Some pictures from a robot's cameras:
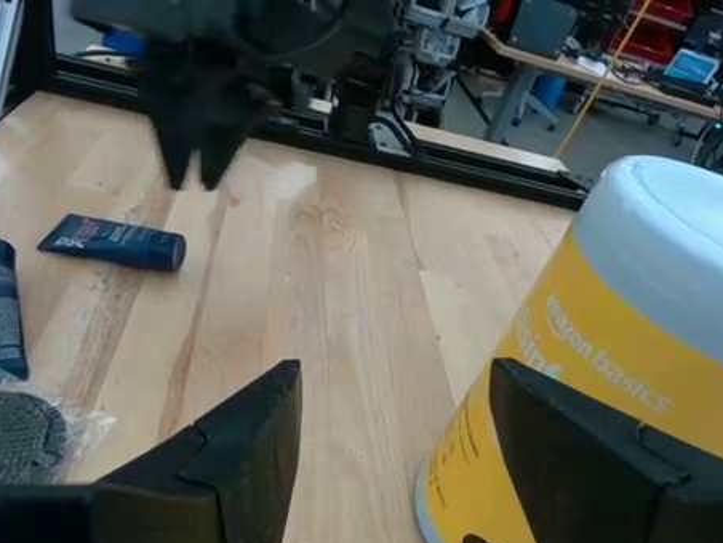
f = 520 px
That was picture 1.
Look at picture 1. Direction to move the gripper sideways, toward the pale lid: right.
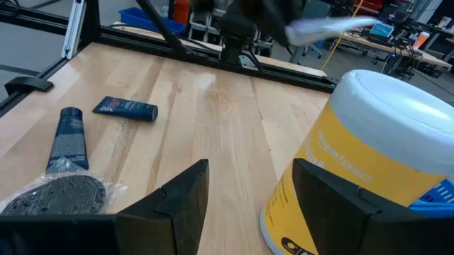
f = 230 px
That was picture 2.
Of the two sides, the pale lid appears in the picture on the right.
